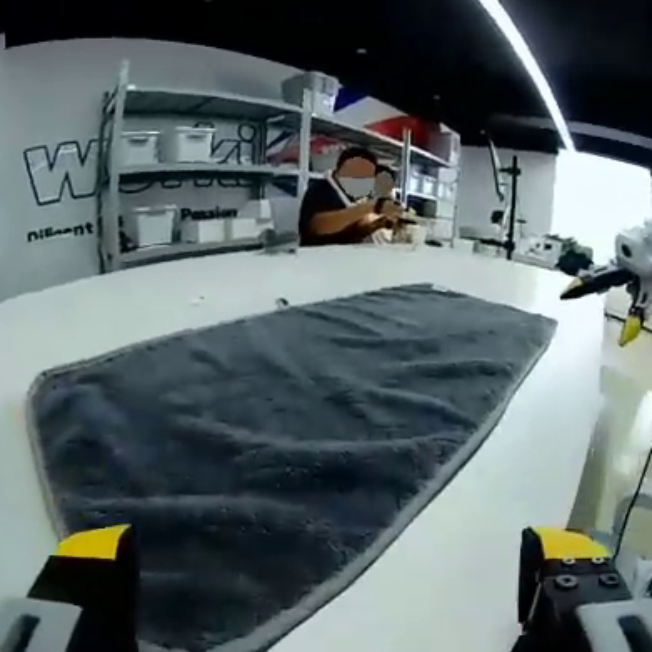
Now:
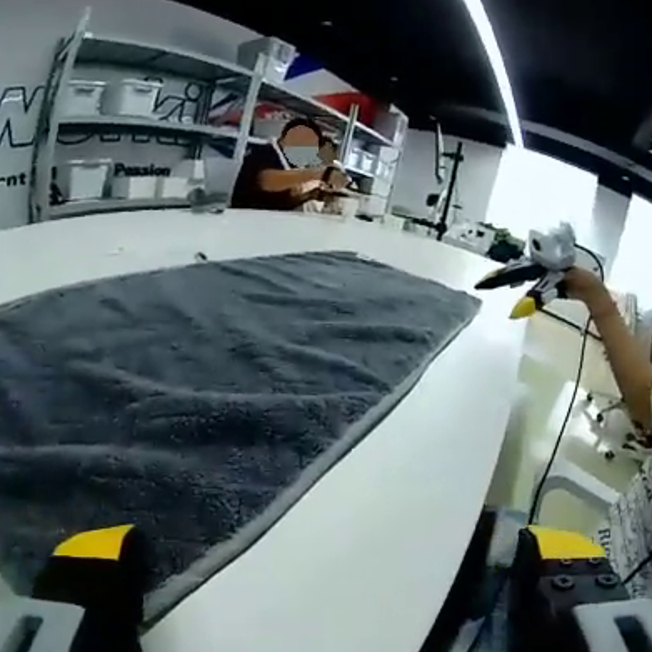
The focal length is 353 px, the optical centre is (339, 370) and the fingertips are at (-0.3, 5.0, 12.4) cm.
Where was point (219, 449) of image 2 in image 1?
[323, 496]
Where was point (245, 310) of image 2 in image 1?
[334, 356]
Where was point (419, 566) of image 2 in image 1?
[503, 594]
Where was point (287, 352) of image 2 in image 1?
[378, 397]
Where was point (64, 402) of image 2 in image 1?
[169, 456]
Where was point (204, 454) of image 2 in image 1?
[309, 501]
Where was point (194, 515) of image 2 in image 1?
[303, 557]
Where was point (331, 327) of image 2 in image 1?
[417, 367]
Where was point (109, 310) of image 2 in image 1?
[200, 364]
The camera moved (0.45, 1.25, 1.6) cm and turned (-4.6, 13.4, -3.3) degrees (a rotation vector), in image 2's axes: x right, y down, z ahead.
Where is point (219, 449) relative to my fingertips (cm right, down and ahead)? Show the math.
Same point in image 1: (323, 496)
Lens distortion: too large to triangulate
Estimated depth ≈ 16.4 cm
Right of the camera ≈ -5.9 cm
Down from the camera ≈ 3.9 cm
From the fingertips = (right, down, depth) - fingertips = (-5.9, 3.9, 16.4) - (-0.3, 5.0, 12.4) = (-5.6, -1.1, 4.0) cm
Is that point where the fingertips would close? no
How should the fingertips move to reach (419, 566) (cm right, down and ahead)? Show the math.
Same point in image 1: (503, 594)
Lens distortion: too large to triangulate
Estimated depth ≈ 13.5 cm
Right of the camera ≈ 3.5 cm
Down from the camera ≈ 8.6 cm
From the fingertips = (right, down, depth) - fingertips = (3.5, 8.6, 13.5) - (-0.3, 5.0, 12.4) = (3.8, 3.6, 1.1) cm
Is that point where the fingertips would close? no
